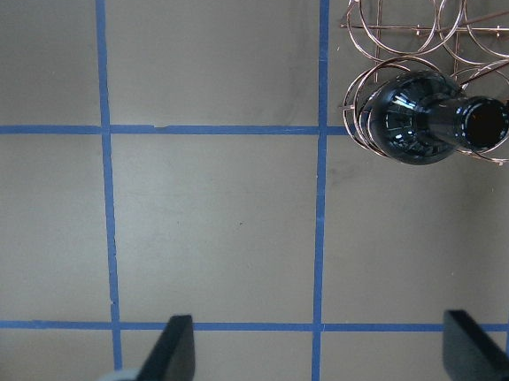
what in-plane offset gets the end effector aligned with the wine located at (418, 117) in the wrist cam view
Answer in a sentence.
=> Translate 7.6 centimetres to the right and 8.4 centimetres up.
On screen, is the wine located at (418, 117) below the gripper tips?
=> No.
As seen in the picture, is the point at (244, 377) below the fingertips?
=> Yes.
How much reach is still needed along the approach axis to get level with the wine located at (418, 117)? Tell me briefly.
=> Around 11.9 centimetres to go.
